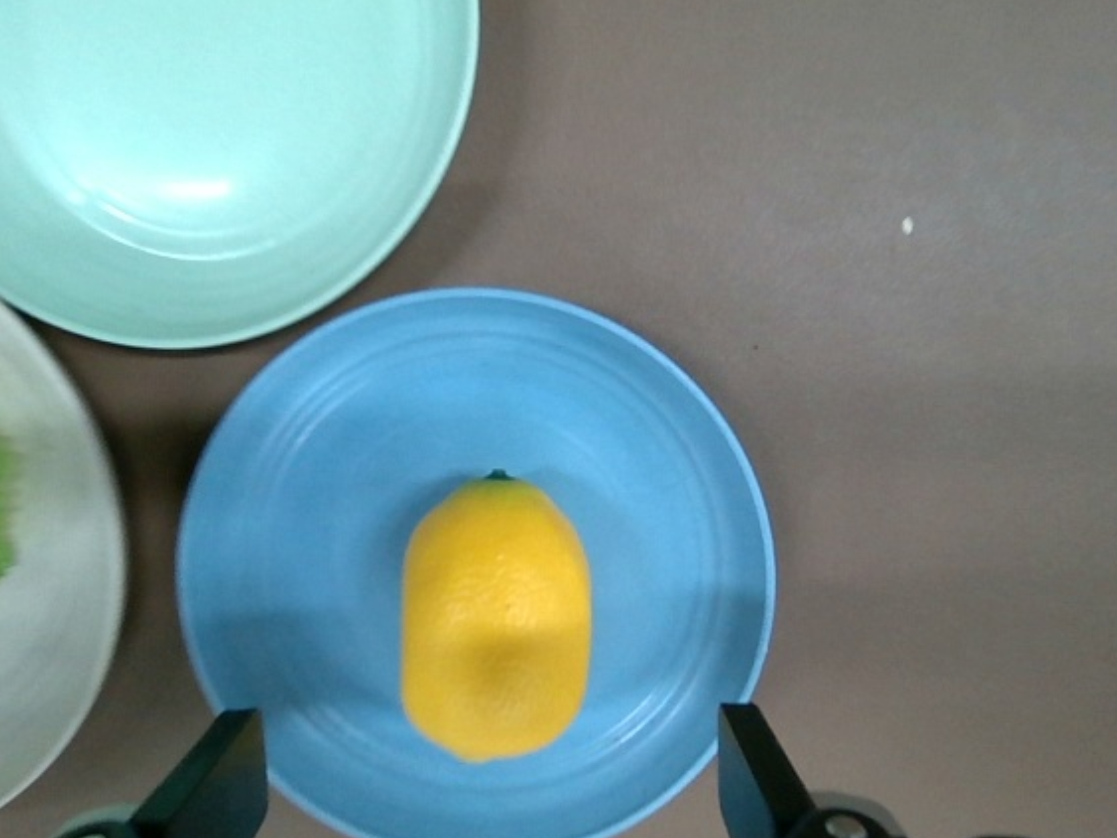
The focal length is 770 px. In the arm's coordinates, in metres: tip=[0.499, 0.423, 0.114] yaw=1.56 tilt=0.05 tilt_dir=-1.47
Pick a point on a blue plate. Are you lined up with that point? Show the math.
Blue plate: pixel (421, 392)
Going straight down, the gripper lands at: (511, 625)
Error right in the picture: about -0.032 m
Error up in the picture: about 0.065 m
Picture right, in the arm's axes = (cos(yaw), sin(yaw)) = (cos(1.56), sin(1.56)) = (0.011, 1.000)
Picture up, in the arm's axes = (-sin(yaw), cos(yaw)) = (-1.000, 0.011)
Move = error right * picture right + error up * picture up = -0.032 * (0.011, 1.000) + 0.065 * (-1.000, 0.011) = (-0.065, -0.031) m
New position = tip + move = (0.499, 0.423) + (-0.065, -0.031) = (0.434, 0.392) m
Length of the move = sqrt((-0.065)^2 + (-0.031)^2) = 0.072 m
Lined up (within 0.02 m)? 0.072 >= 0.02, so no
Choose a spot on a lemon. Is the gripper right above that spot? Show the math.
Lemon: pixel (495, 594)
Going straight down, the gripper lands at: (511, 625)
Error right in the picture: about -0.004 m
Error up in the picture: about 0.009 m
Picture right, in the arm's axes = (cos(yaw), sin(yaw)) = (cos(1.56), sin(1.56)) = (0.011, 1.000)
Picture up, in the arm's axes = (-sin(yaw), cos(yaw)) = (-1.000, 0.011)
Move = error right * picture right + error up * picture up = -0.004 * (0.011, 1.000) + 0.009 * (-1.000, 0.011) = (-0.009, -0.004) m
New position = tip + move = (0.499, 0.423) + (-0.009, -0.004) = (0.490, 0.419) m
Length of the move = sqrt((-0.009)^2 + (-0.004)^2) = 0.010 m
Lined up (within 0.02 m)? 0.010 < 0.02, so yes
